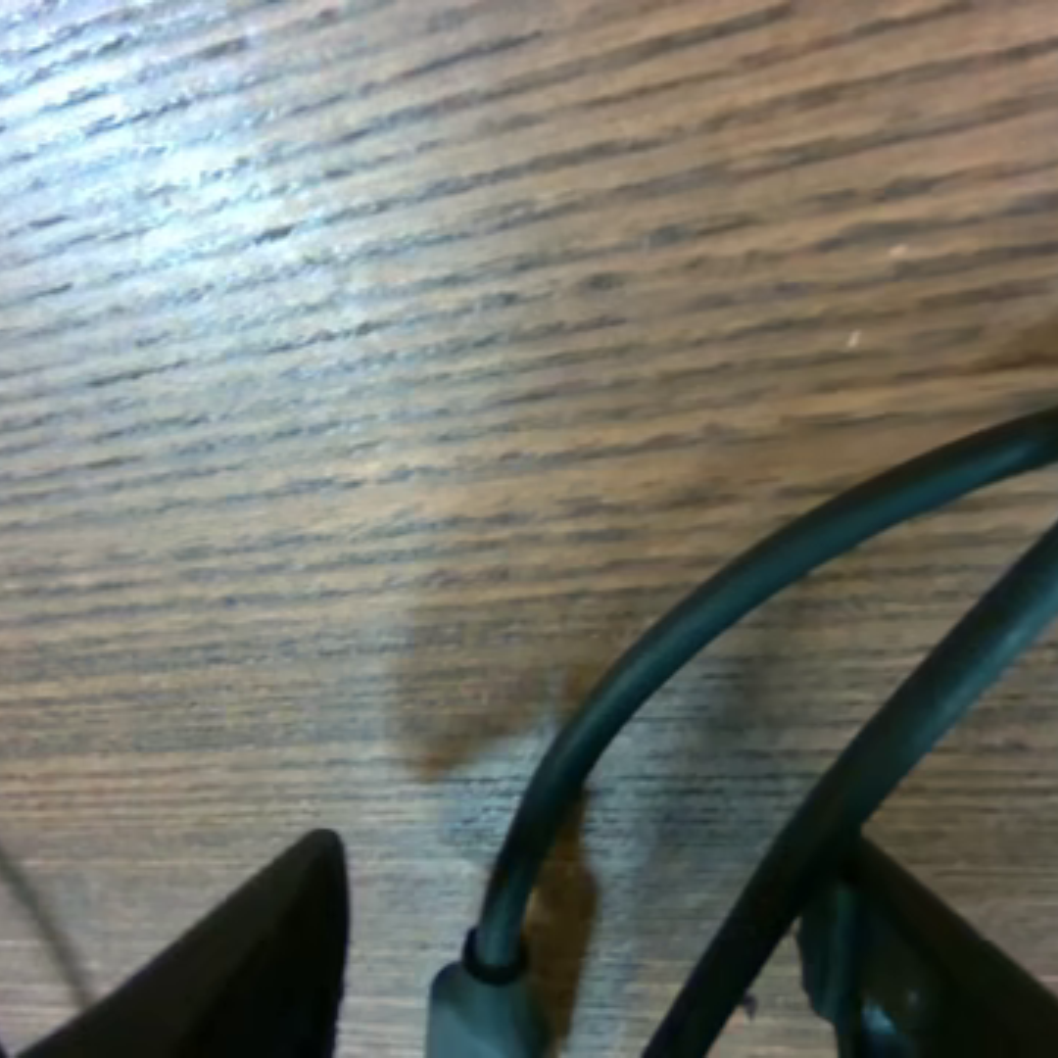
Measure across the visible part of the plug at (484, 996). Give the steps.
Actual span ≈ 1.2 cm
Opposite edges: (430, 996), (533, 996)
Span in the image = 533 − 430 = 103 px
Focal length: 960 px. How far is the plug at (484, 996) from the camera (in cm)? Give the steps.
Depth = focal length × actual span / span in the image = 960 × 1.2 / 103 = 11.2 cm
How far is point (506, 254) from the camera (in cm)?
7.9
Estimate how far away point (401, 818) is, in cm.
10.8
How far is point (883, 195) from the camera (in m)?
0.07
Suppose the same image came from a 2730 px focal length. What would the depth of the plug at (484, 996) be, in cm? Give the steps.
Depth = focal length × actual span / span in the image = 2730 × 1.2 / 103 = 31.8 cm
